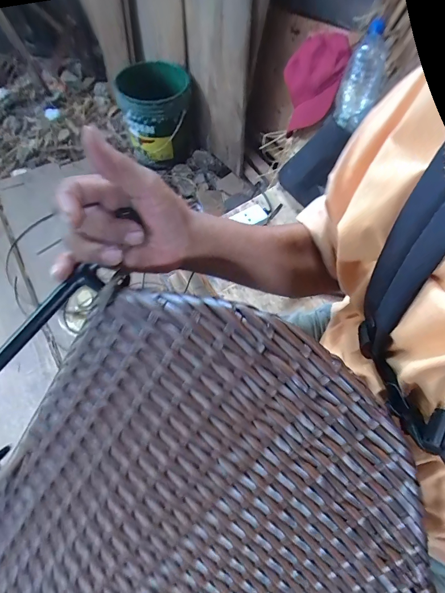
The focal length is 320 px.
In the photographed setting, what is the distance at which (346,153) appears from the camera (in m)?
0.289

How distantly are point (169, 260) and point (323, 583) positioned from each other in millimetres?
290

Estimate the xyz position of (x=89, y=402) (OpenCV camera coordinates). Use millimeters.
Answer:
(-105, 84, 256)

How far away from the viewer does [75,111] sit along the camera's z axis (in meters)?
1.795

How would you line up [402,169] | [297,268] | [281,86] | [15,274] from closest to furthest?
[402,169], [297,268], [15,274], [281,86]

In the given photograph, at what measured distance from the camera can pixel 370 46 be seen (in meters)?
0.656

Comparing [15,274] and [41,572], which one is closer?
[41,572]

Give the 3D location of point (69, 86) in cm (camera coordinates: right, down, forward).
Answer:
(-89.6, -123.3, 189.6)

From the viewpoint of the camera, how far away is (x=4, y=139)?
5.312 ft

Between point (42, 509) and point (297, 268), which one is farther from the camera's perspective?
point (297, 268)

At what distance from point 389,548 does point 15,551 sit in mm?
293

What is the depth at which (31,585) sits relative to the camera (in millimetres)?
253

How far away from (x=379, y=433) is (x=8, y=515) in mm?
297

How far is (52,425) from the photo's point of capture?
0.259 m

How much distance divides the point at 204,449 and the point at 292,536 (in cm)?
10.0

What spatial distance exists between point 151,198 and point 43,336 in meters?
0.872

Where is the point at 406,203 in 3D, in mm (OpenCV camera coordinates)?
(136, -69, 239)

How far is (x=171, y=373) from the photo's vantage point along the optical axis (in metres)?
0.250

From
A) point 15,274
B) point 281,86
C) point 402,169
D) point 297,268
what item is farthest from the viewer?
point 281,86

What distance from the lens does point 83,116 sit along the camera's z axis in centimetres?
172.9

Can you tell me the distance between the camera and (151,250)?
0.271 metres

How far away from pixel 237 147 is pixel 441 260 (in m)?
1.250

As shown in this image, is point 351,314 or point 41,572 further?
point 351,314
